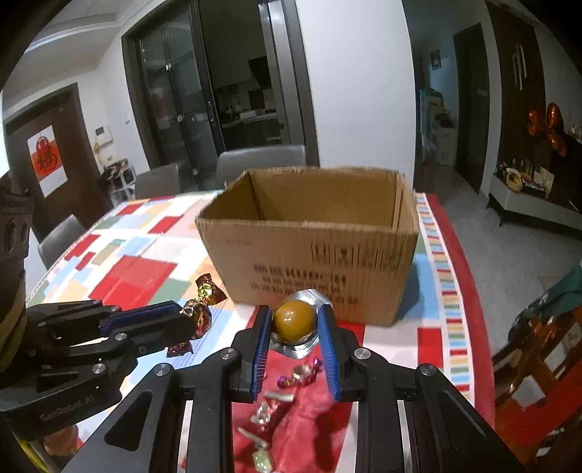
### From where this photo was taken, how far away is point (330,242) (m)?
0.195 meters

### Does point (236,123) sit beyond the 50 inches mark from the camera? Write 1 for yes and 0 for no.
1

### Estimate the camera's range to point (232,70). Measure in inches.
105.9 inches

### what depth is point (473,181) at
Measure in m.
2.060 meters

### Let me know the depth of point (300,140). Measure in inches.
54.9 inches

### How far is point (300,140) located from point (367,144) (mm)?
465 millimeters

